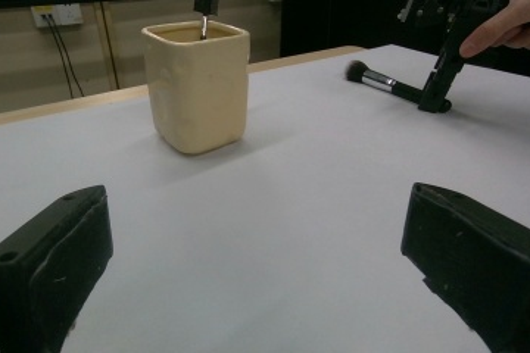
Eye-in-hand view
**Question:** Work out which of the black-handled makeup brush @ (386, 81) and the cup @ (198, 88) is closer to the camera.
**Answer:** The cup, I think.

